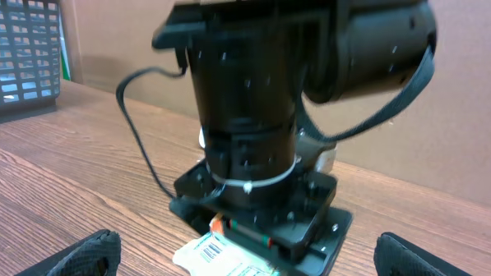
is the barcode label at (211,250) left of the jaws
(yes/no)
yes
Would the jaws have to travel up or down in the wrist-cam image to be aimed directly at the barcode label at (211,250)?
down
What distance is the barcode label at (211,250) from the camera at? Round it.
0.20 m
